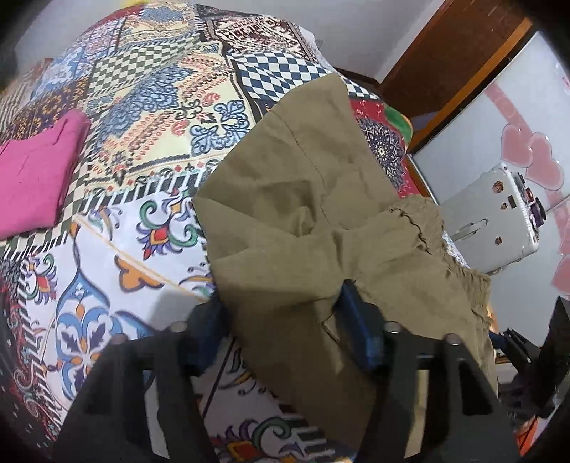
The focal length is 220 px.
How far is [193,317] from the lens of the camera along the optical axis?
0.263 feet

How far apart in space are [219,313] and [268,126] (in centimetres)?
11.7

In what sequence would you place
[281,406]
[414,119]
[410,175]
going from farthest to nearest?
[414,119] → [410,175] → [281,406]

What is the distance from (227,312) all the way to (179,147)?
12.2 centimetres

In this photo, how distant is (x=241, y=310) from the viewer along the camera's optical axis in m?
0.10

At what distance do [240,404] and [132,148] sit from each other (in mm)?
184

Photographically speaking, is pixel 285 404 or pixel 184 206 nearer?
pixel 285 404

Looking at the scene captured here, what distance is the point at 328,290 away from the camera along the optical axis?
9.9 cm

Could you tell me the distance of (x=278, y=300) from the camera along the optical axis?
3.68 inches

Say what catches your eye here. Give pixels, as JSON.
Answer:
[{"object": "folded magenta cloth", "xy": [32, 175]}, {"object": "white appliance", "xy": [499, 214]}, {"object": "pants", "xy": [321, 228]}]

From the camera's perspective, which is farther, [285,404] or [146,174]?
[146,174]

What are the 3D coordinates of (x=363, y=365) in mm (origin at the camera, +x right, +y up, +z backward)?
(28, -49, -65)

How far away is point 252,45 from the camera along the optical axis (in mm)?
257

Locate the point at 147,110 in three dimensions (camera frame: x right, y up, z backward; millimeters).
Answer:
(-120, 103, -141)

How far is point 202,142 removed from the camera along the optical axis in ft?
0.49

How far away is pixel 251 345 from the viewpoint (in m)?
0.10

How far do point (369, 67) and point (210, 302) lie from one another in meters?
2.31

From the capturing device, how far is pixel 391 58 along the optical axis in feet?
4.69
